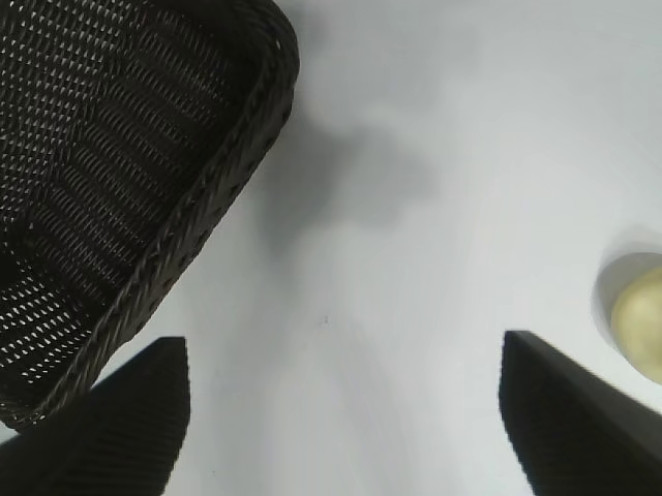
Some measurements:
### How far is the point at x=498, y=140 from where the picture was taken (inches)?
I'd say 12.8 inches.

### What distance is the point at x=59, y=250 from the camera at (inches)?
The camera is 15.4 inches from the point at x=59, y=250.

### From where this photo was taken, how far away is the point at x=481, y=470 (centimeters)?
Roughly 32.6 centimeters from the viewpoint.

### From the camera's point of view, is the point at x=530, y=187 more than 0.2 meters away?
Yes

